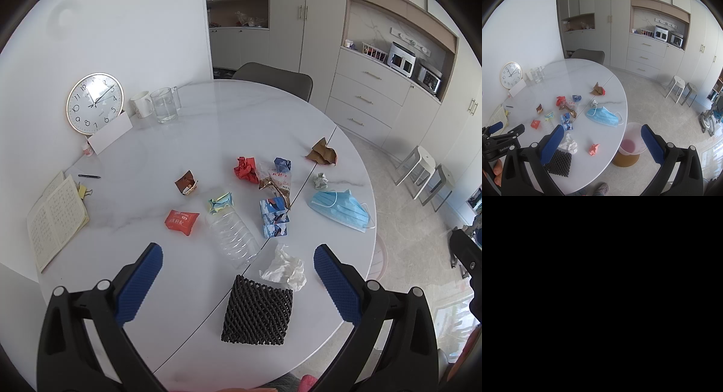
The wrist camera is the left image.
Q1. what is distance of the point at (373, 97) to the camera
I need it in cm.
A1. roughly 128 centimetres

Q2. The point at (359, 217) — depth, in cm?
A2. roughly 36 centimetres

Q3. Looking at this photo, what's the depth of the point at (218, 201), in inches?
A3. roughly 16 inches

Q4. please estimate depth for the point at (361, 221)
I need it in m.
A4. roughly 0.36 metres

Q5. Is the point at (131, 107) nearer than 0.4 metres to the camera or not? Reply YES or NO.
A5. NO

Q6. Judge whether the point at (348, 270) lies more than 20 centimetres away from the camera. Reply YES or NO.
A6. NO

